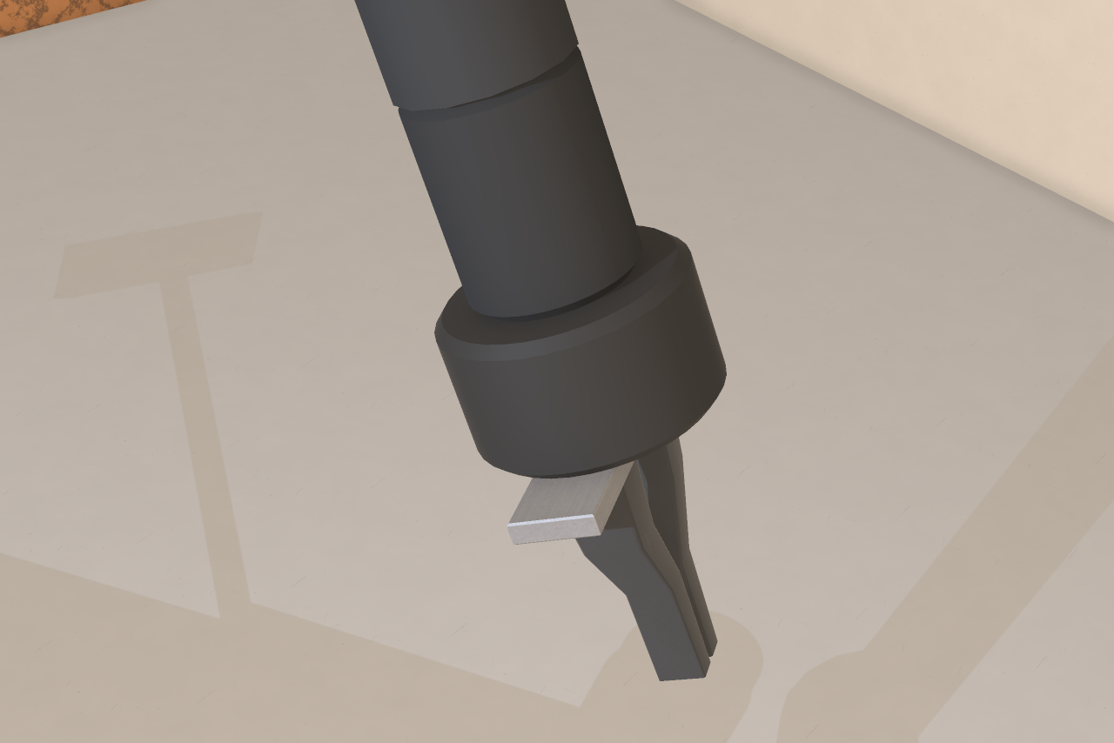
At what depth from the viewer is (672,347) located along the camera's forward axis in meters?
0.452

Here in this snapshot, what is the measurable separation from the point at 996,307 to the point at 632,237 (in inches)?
109.42

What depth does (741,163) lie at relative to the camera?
3548 mm

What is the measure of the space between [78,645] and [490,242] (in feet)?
6.950

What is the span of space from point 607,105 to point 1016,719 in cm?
173.0

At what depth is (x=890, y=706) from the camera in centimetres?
237.3

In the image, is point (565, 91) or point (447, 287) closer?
point (565, 91)

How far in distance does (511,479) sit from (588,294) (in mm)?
2301

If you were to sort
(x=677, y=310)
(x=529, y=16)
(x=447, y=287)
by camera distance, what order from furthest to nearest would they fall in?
(x=447, y=287) → (x=677, y=310) → (x=529, y=16)

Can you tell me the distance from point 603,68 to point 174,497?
154.8 centimetres

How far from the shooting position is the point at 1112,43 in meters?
3.258

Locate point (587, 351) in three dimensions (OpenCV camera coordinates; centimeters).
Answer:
(0.7, -0.4, 44.2)

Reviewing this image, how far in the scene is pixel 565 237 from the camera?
1.451ft

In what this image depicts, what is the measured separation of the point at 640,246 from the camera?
0.462 metres

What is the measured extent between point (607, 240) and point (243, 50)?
11.767 ft

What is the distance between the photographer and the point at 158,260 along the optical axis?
3228mm

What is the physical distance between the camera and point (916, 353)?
3029 millimetres

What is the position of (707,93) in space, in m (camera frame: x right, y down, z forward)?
(0.296, -0.545, 3.787)

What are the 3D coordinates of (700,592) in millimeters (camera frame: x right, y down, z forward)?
(38, 59, 514)

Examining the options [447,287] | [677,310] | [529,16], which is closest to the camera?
[529,16]

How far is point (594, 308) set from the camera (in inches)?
17.70

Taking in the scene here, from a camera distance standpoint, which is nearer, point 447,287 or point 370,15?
point 370,15
